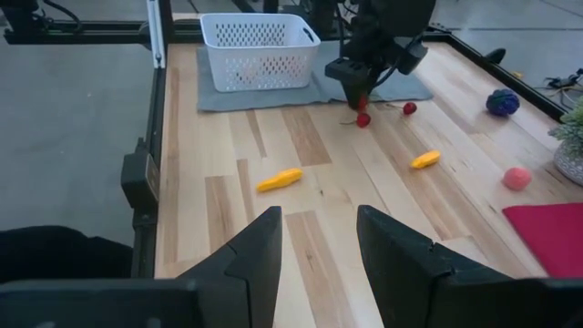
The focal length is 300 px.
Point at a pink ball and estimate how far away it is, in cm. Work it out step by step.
Pixel: (516, 179)
Edge pixels: (517, 168), (517, 190)
Apparent size = 190 - 168 = 22 px
True size ~ 3.3 cm
Depth = focal length * true size / apparent size = 300 * 3.3 / 22 = 45.0 cm
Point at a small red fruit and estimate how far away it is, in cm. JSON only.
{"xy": [410, 108], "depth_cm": 52.3}
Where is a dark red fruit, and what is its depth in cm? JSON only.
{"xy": [363, 118], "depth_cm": 48.3}
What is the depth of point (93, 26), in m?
0.60
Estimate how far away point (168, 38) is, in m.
0.61
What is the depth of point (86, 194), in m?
1.28
